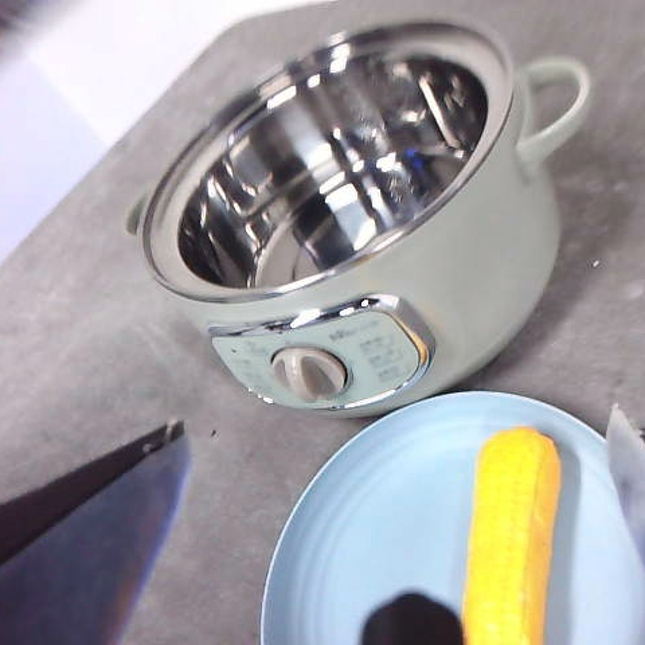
From the camera's view, to which side is the gripper displaced from the corn, right or left? Answer: left
Moving the corn away from the photo's centre by pulling: which side is the puller on, left or right? Answer: right
